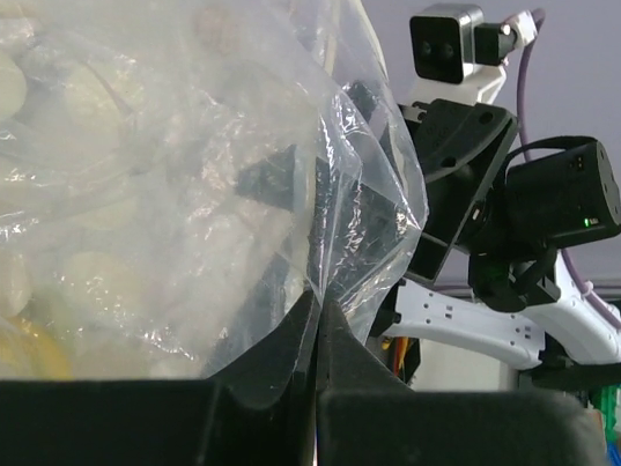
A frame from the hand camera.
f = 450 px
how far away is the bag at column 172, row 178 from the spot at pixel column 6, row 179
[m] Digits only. 0.092
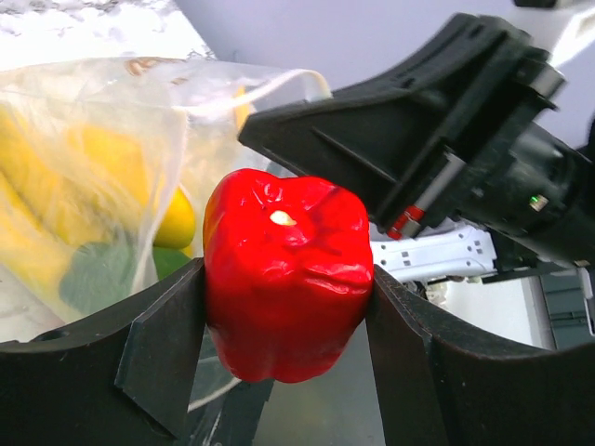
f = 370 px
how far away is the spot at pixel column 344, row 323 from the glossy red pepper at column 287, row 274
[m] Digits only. 0.028
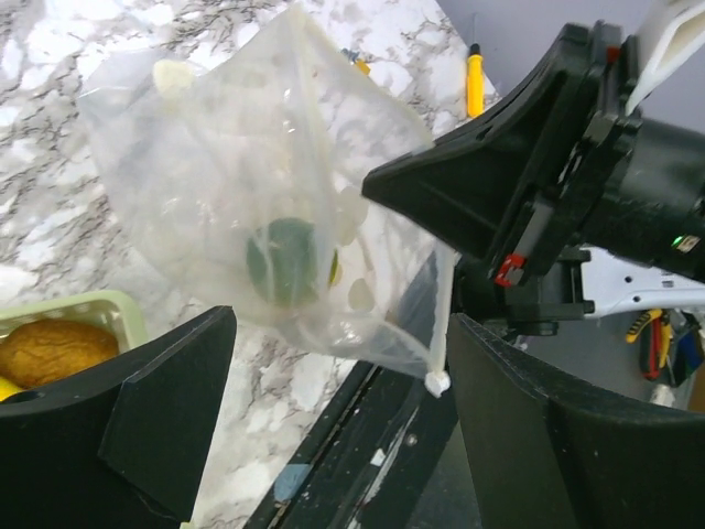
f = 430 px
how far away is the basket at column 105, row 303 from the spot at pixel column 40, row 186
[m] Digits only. 0.124
